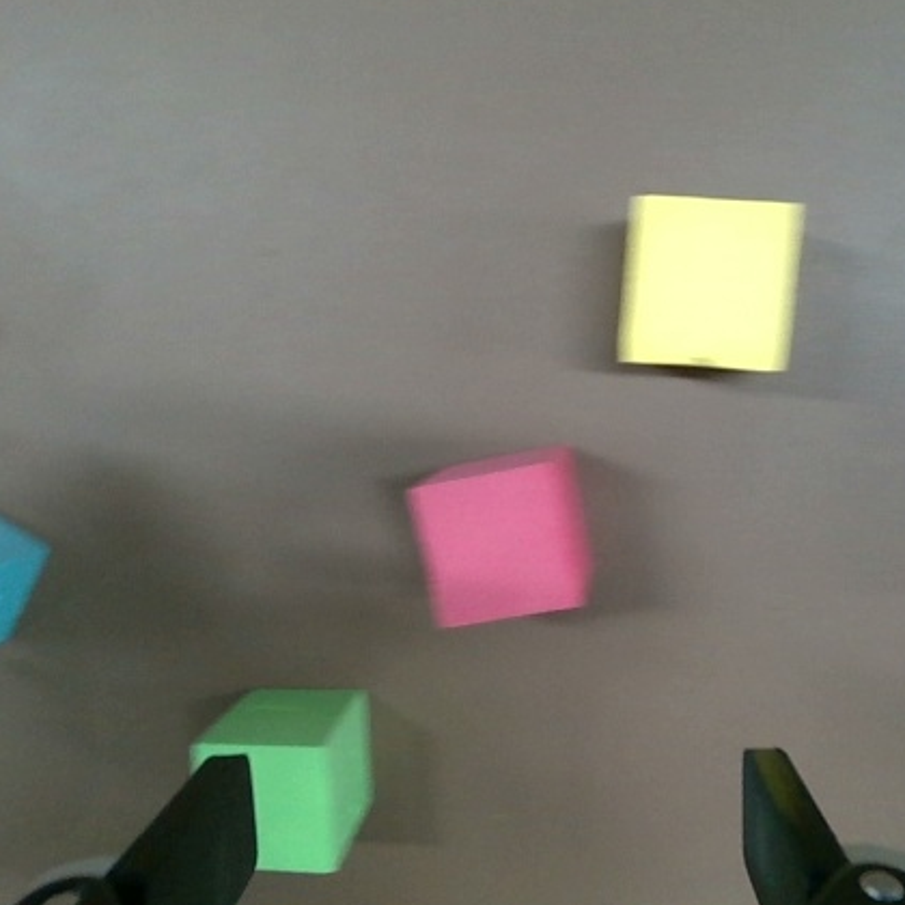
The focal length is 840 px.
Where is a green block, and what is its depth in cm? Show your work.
Pixel: (302, 740)
Endpoints: (282, 690), (282, 871)
Size in pixels = 871 - 690 = 181 px
Actual size ≈ 8.3 cm
Distance from the camera = focal length · actual size / size in pixels = 840 · 8.3 / 181 = 38.5 cm
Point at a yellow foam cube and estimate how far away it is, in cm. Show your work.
Pixel: (709, 287)
Endpoints: (625, 277), (795, 288)
Size in pixels = √((795 - 625)² + (288 - 277)²) = 170 px
Actual size ≈ 6.2 cm
Distance from the camera = focal length · actual size / size in pixels = 840 · 6.2 / 170 = 30.6 cm
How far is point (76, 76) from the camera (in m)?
0.393
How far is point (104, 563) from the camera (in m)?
0.424
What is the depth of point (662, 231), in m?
0.308
